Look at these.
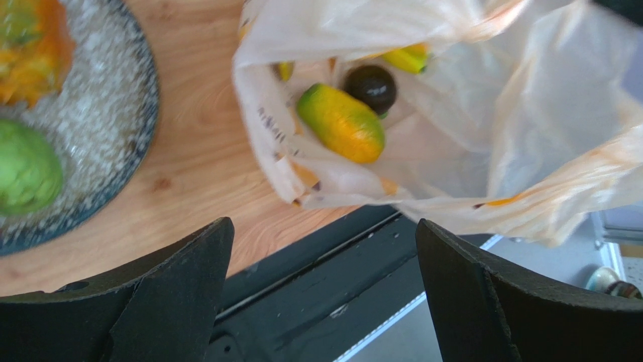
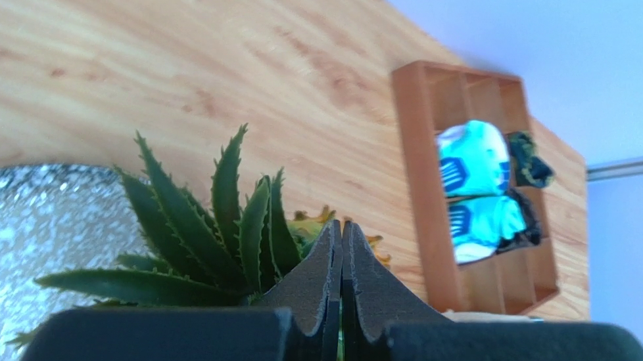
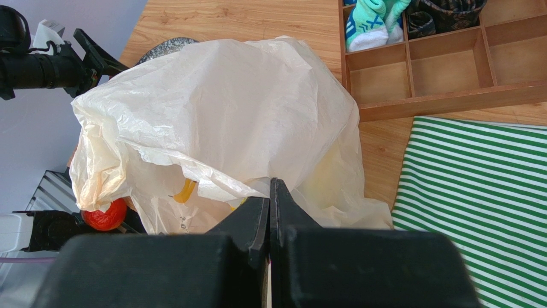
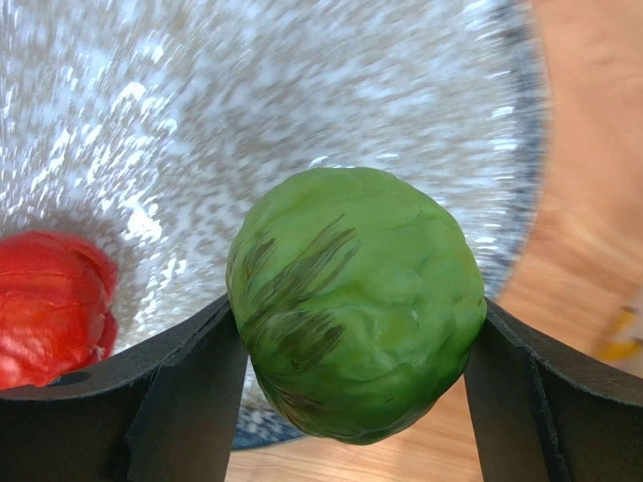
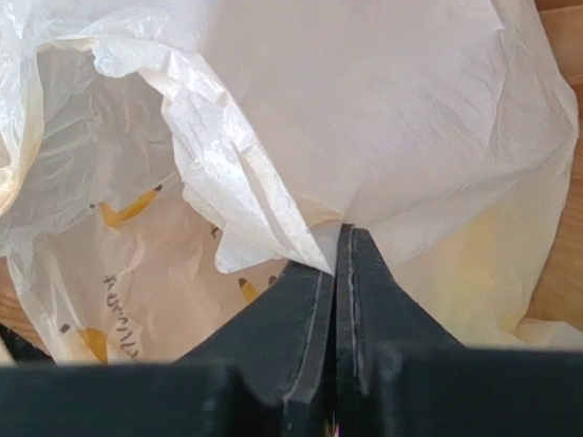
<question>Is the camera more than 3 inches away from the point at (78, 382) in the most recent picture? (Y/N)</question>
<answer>N</answer>
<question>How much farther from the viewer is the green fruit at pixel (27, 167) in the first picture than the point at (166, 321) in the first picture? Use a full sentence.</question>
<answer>The depth gap between the point at (166, 321) in the first picture and the farther green fruit at pixel (27, 167) in the first picture is 5.1 inches.</answer>
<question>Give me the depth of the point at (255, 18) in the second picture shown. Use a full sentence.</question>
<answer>The camera depth at the point at (255, 18) in the second picture shown is 17.0 inches.</answer>
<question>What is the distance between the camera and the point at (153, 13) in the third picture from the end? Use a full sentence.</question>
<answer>The camera is separated from the point at (153, 13) in the third picture from the end by 28.0 inches.</answer>
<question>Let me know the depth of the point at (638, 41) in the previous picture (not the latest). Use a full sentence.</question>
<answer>From the look of it, the point at (638, 41) in the previous picture (not the latest) is 9.6 inches from the camera.</answer>
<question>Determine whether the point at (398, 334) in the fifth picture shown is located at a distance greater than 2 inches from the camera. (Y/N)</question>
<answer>Y</answer>
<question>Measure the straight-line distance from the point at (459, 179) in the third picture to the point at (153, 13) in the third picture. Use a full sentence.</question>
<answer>The real-world distance between the point at (459, 179) in the third picture and the point at (153, 13) in the third picture is approximately 30.1 inches.</answer>
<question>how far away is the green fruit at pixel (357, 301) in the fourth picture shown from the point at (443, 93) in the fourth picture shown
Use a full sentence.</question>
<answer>distance from the point at (443, 93) in the fourth picture shown to the green fruit at pixel (357, 301) in the fourth picture shown is roughly 6.2 inches</answer>
